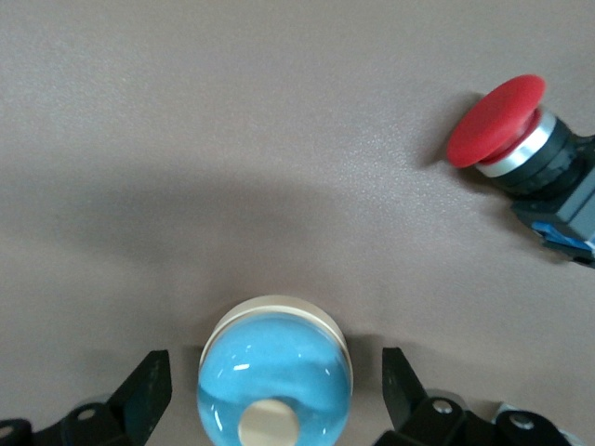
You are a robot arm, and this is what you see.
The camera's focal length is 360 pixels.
<question>The red-capped switch at 521,149 — depth, in centimeters? Answer in JSON.</question>
<answer>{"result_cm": 12}</answer>
<question>In this picture, how far from the camera is point 474,282, in centimeters? Answer in JSON.</question>
<answer>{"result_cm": 15}</answer>
<question>Give me the depth of point 429,151. (in centimeters) Answer in JSON.</question>
<answer>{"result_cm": 15}</answer>
